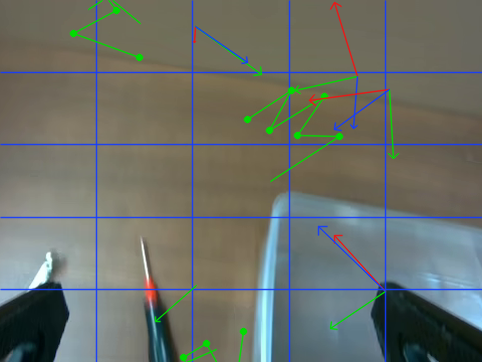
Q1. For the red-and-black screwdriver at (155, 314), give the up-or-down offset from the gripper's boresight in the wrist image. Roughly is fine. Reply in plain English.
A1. The TCP, moving up or down in the tool frame to center on the red-and-black screwdriver at (155, 314), needs to go 19 centimetres down.

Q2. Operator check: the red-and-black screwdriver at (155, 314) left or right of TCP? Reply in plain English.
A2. In this image, the red-and-black screwdriver at (155, 314) sits on the gripper's left.

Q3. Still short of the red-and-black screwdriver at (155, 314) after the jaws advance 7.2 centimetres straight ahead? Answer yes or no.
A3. Yes

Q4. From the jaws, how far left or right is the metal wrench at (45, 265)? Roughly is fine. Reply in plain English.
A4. To be in line with the metal wrench at (45, 265), the fingertips should slide 19 centimetres left.

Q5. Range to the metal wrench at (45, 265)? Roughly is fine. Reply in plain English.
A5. The distance from the camera to the metal wrench at (45, 265) is 34 centimetres.

